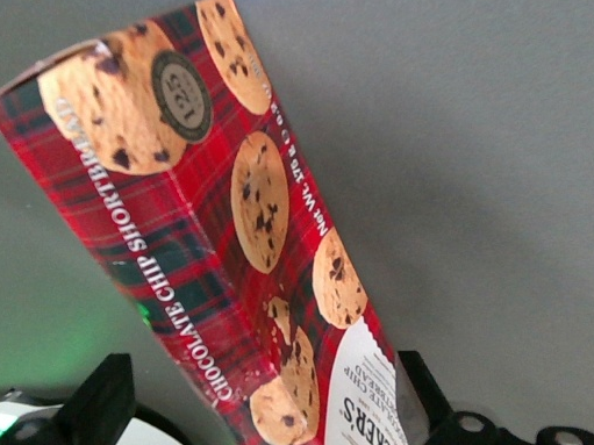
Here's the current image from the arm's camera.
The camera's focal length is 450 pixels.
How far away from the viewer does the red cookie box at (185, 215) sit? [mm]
Roughly 111 mm

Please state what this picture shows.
The picture shows a red tartan box of chocolate chip shortbread against a plain grey surface, with black gripper parts at the lower edge.

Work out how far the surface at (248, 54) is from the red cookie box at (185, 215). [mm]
Roughly 75 mm

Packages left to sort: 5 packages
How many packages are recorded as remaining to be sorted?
5 packages

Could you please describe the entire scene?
A red and dark green tartan box, decorated with pictures of chocolate chip cookies, lies at an angle across the left and centre of the view. The background is a plain grey surface with a faint green glow at the left. Black gripper parts are visible along the bottom edge, with part of a white object at the lower left.

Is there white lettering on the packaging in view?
Yes, there is.

